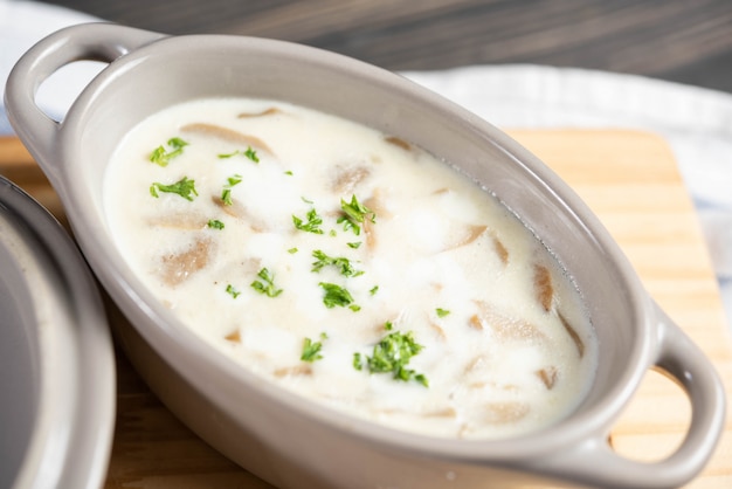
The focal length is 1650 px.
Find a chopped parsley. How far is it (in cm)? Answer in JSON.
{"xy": [393, 357], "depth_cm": 42.2}
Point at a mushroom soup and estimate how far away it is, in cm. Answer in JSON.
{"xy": [351, 267], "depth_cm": 44.6}
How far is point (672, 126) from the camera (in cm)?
63.4
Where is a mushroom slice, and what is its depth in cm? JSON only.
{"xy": [226, 135], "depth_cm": 48.0}
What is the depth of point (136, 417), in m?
0.439
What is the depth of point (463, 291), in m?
0.447
